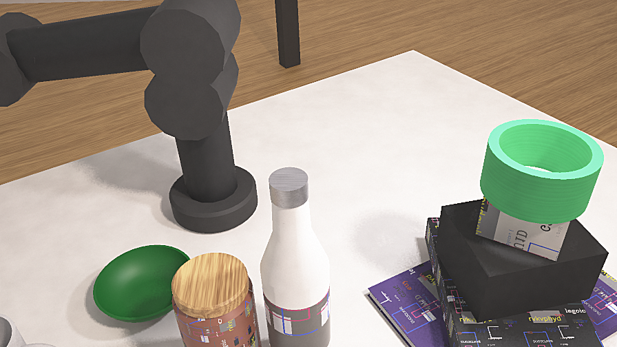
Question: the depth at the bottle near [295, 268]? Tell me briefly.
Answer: The depth is 42.5 centimeters.

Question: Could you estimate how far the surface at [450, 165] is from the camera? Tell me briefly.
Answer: The camera is 79.5 centimeters from the surface at [450, 165].

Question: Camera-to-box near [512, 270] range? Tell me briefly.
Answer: Close to 47.5 centimeters.

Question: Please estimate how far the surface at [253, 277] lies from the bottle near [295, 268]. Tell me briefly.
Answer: It comes to 21.7 centimeters.

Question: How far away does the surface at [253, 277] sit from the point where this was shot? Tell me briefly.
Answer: I'd say 62.9 centimeters.

